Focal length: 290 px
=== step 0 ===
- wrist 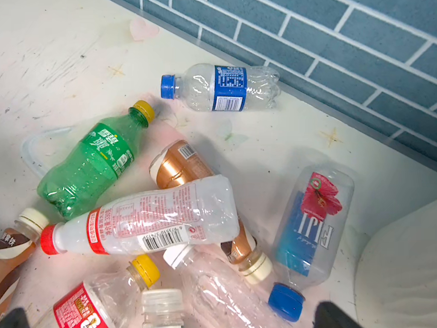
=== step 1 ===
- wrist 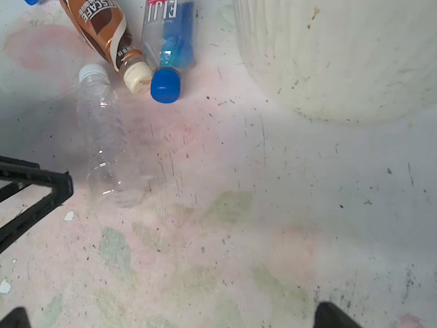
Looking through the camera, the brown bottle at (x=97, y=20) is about 30 cm away.
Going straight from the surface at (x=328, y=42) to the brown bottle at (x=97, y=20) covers 24 cm.
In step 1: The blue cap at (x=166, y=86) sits 28 cm from the camera.
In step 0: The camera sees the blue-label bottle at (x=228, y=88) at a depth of 38 cm.
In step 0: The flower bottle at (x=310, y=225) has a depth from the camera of 33 cm.
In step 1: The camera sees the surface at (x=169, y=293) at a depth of 26 cm.
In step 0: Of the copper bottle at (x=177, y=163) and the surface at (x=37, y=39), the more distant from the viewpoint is the surface at (x=37, y=39).
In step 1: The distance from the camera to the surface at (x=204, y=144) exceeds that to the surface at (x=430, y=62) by 9 cm.
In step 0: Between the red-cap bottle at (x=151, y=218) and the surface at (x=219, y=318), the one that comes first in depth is the red-cap bottle at (x=151, y=218).
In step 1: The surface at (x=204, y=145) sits 30 cm from the camera.
